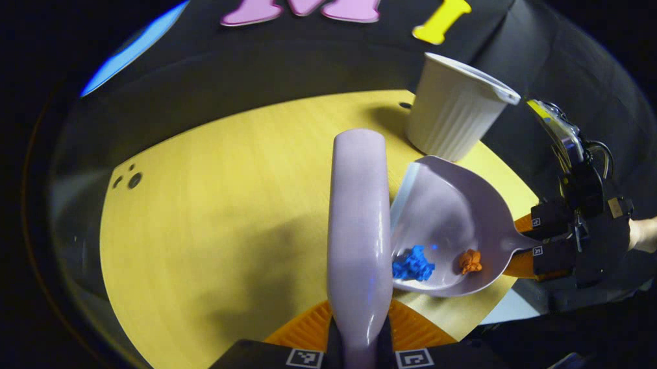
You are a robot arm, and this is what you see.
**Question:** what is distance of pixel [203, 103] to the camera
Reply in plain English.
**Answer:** Pixel [203, 103] lies at roughly 0.41 m from the camera.

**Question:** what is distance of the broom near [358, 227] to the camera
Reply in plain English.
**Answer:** The broom near [358, 227] lies at roughly 0.11 m from the camera.

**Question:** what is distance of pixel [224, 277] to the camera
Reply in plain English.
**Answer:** Pixel [224, 277] lies at roughly 0.22 m from the camera.

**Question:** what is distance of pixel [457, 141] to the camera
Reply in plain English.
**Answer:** Pixel [457, 141] lies at roughly 0.34 m from the camera.

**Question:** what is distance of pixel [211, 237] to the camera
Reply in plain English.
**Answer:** Pixel [211, 237] lies at roughly 0.26 m from the camera.

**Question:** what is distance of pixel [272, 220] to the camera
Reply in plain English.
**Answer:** Pixel [272, 220] lies at roughly 0.28 m from the camera.

